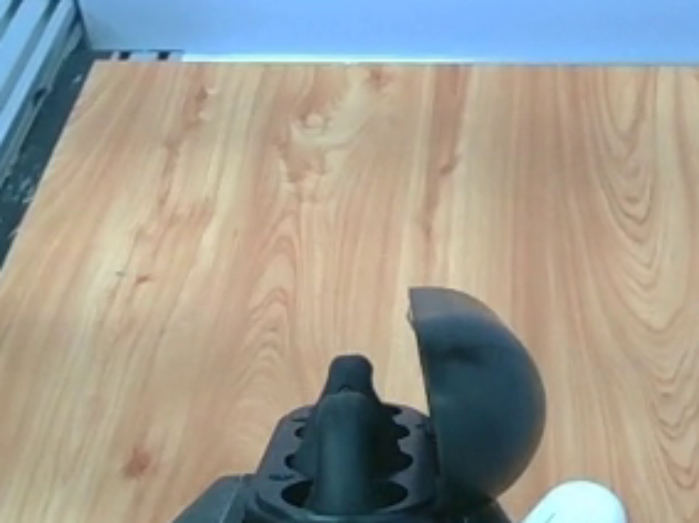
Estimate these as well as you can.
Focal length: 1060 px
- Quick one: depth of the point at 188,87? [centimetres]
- 75.5 centimetres
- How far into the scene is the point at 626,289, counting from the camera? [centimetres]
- 58.5 centimetres
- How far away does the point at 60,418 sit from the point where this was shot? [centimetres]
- 54.9 centimetres
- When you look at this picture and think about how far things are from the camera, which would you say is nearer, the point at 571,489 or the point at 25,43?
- the point at 571,489
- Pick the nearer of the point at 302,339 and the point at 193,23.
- the point at 302,339
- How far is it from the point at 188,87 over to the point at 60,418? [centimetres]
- 29.0 centimetres
